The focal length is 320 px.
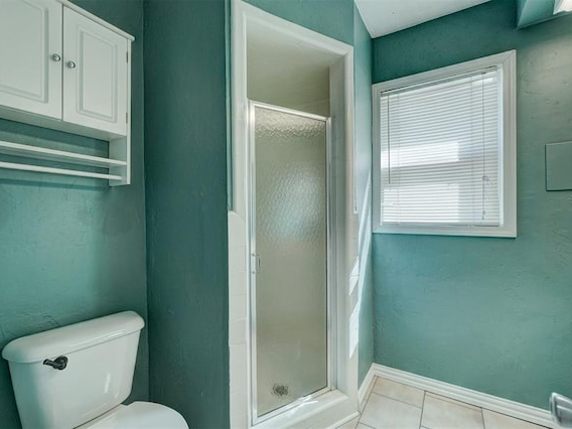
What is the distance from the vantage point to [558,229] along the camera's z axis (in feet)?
6.01

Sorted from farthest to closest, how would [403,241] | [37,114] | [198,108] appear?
[403,241] → [198,108] → [37,114]

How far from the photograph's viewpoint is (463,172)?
2109 mm

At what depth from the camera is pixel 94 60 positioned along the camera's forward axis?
4.37 ft

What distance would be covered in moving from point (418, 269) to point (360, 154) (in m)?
0.90

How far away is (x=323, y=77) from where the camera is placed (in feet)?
6.81

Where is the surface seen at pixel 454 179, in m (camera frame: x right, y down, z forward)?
(1.11, -0.23, 2.14)

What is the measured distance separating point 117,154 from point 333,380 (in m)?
1.74

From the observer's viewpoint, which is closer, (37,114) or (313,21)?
(37,114)

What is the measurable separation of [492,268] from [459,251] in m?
0.20

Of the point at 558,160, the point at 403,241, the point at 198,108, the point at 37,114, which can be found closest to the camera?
the point at 37,114

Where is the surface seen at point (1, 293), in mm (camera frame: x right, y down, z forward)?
(-1117, 310, 1232)

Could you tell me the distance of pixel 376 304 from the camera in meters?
2.41

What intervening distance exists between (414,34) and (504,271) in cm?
168

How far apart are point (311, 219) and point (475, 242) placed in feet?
3.52

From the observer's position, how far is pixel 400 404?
6.72 feet

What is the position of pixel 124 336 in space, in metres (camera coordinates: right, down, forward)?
(-0.72, 0.54, 1.40)

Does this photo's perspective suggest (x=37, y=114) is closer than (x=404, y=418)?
Yes

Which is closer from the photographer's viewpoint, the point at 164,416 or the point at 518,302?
the point at 164,416

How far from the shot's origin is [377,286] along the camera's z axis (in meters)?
2.41

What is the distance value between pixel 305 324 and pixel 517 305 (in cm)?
127

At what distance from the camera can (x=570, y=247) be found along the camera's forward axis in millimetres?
1807

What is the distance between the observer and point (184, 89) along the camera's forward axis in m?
1.54
